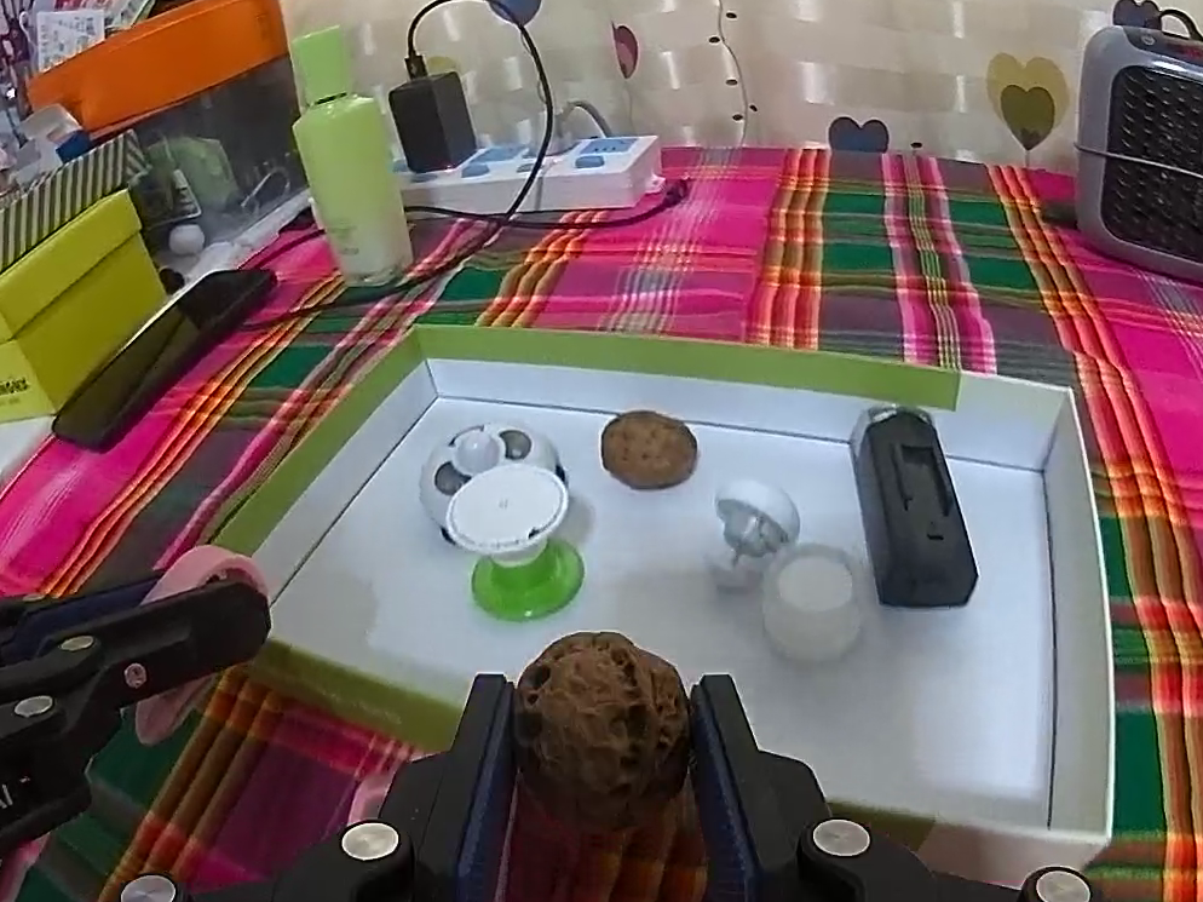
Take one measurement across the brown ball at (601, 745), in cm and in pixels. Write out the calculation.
Actual size ≈ 3.1 cm
Edge pixels: (601, 632), (601, 831)
Apparent size = 831 − 632 = 199 px
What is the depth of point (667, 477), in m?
0.23
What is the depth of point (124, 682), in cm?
11.7
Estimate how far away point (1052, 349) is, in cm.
26.1
